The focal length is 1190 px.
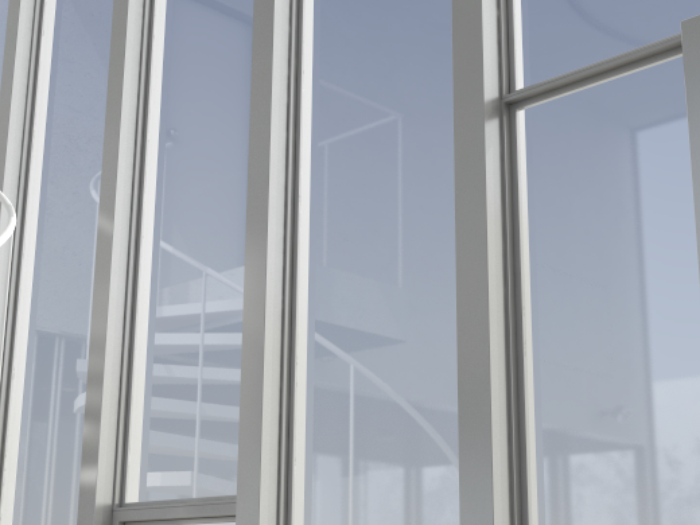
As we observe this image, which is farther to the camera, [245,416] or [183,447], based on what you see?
[183,447]

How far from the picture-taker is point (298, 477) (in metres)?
3.80

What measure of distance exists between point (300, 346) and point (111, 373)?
0.97 m

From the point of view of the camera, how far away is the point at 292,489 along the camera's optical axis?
381cm

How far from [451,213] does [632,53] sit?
28.0 inches

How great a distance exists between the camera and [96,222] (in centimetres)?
496

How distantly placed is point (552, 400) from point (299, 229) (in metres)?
1.21

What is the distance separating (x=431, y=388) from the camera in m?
3.49

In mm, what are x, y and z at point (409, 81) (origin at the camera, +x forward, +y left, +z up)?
(3813, -189, 576)

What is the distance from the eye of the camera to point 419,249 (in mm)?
3635

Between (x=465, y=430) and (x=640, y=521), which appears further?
(x=465, y=430)

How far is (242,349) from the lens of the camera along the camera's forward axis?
394 cm

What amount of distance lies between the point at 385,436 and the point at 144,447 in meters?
1.21

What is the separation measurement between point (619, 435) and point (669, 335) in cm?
28

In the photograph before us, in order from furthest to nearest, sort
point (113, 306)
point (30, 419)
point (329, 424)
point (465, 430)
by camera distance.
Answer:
point (30, 419) > point (113, 306) > point (329, 424) > point (465, 430)

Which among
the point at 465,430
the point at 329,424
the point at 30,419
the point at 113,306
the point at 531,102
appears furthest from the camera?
the point at 30,419

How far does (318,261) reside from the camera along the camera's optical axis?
3.94 metres

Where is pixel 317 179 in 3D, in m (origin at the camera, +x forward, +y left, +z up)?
(4.03, 0.11, 0.28)

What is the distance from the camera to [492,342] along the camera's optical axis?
3234 millimetres

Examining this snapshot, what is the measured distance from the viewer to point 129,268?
4.66m

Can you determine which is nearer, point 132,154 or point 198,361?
point 198,361

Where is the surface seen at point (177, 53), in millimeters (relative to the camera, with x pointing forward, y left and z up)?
(4794, 699, 845)

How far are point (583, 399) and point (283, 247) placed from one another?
50.8 inches
